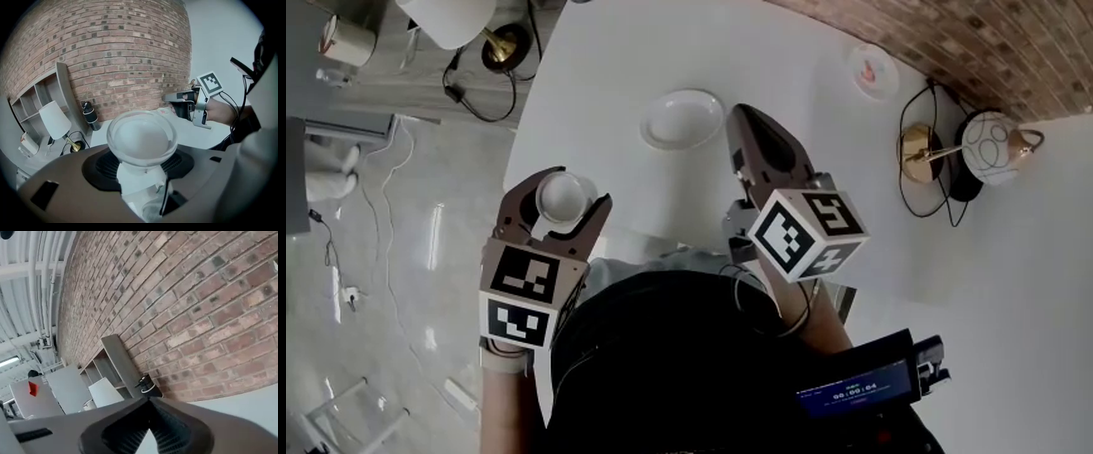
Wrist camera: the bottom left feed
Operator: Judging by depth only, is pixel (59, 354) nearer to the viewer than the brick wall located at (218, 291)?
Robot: no
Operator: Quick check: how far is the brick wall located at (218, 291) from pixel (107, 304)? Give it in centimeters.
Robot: Estimated: 66.3 cm.
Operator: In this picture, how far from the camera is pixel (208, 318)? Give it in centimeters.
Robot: The camera is 36.6 cm from pixel (208, 318).
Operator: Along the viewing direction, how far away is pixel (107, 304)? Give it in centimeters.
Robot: Roughly 74.0 cm from the viewpoint.
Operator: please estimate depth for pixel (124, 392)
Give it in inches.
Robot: 29.8 in from the camera.
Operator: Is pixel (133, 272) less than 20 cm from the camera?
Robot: no
